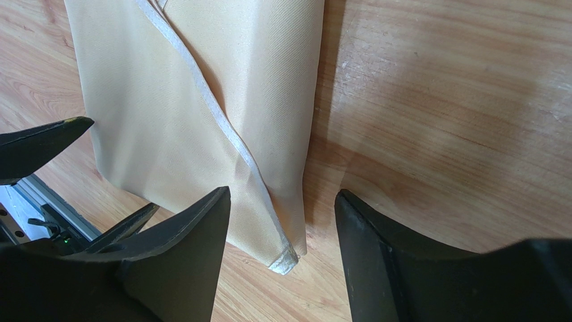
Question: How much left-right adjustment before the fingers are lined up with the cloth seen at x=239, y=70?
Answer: 2.2 centimeters to the left

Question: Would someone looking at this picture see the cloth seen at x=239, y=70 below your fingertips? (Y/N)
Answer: N

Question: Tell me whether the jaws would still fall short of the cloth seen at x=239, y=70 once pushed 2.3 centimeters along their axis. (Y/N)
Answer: Y

